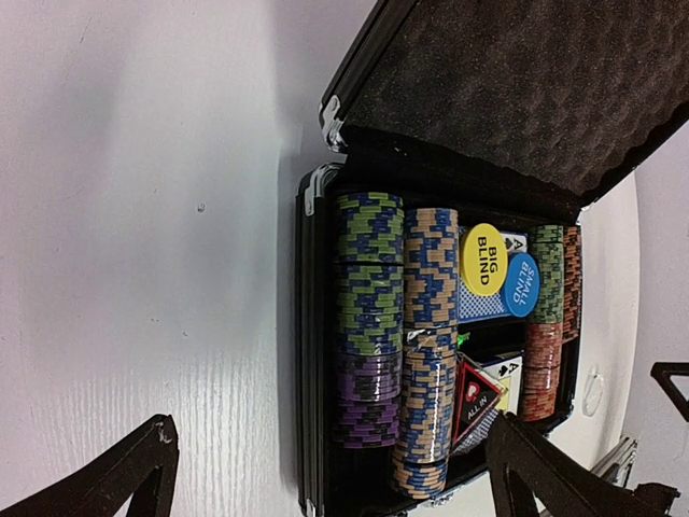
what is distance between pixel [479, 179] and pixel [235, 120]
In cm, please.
15.6 centimeters
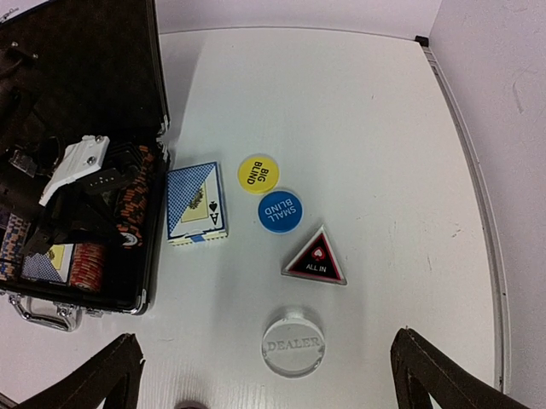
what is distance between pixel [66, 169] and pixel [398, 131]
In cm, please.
40.4 centimeters
